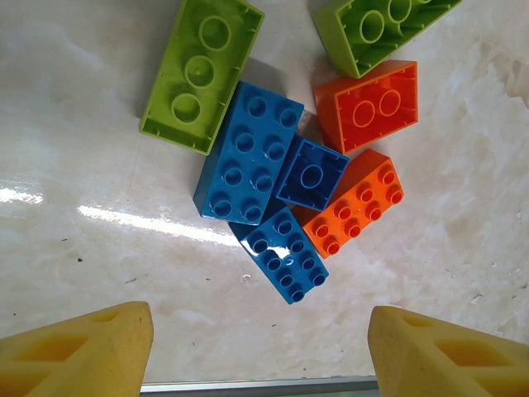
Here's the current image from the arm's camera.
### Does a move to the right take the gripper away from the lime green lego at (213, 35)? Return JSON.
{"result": true}

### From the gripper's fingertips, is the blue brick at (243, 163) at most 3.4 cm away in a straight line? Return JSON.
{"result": false}

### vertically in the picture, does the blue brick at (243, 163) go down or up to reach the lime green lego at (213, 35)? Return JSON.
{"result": "up"}

